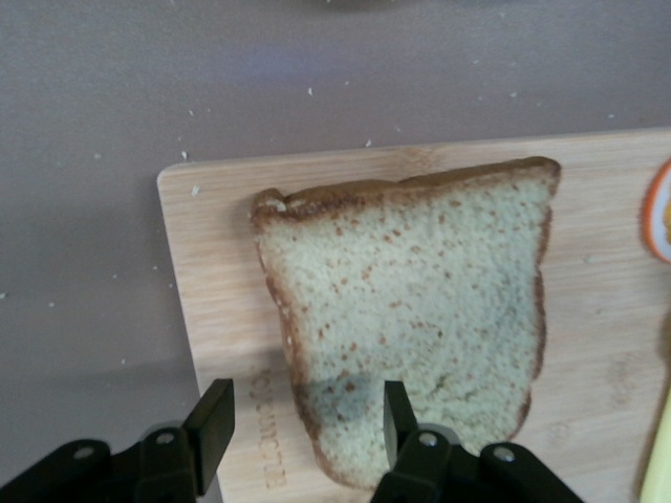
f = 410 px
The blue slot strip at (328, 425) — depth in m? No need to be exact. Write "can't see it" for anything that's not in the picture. can't see it
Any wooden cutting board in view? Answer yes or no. Yes.
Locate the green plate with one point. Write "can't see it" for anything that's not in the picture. can't see it
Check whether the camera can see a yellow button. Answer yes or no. No.
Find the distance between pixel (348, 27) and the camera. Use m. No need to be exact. 0.15
